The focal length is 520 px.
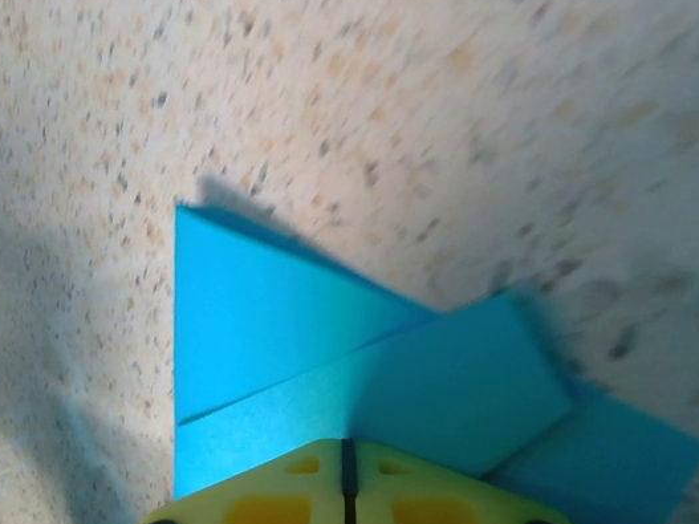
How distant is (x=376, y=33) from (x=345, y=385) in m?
0.055

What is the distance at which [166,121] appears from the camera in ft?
0.361

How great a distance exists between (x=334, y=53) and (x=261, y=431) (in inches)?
2.85

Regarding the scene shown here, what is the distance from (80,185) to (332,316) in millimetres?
95

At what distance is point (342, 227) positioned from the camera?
0.085 meters

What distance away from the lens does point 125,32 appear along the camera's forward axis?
0.370 ft

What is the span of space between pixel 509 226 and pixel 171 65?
0.251 feet

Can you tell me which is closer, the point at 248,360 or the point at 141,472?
the point at 248,360

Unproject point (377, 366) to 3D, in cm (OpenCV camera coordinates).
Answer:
(0.4, 1.7, 8.2)

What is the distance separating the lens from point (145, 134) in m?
0.117

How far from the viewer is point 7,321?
214 millimetres

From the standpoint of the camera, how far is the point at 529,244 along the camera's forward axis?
6.6 centimetres

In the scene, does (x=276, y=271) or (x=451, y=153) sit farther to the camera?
(x=276, y=271)

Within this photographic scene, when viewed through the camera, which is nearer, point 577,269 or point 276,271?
point 577,269

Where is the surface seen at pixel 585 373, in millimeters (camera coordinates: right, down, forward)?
(29, 14, 64)

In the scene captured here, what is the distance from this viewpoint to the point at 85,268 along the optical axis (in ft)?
0.499

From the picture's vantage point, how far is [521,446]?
0.229 feet

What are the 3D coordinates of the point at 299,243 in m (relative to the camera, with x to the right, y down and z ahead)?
(-0.009, -0.003, 0.092)

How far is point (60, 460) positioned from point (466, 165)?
0.705 ft

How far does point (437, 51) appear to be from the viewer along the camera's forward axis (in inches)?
2.68

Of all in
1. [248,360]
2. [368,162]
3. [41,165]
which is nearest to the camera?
[368,162]

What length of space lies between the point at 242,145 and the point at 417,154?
3.8 centimetres

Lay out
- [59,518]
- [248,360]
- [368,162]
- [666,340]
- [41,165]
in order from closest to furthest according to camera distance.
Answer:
[666,340]
[368,162]
[248,360]
[41,165]
[59,518]
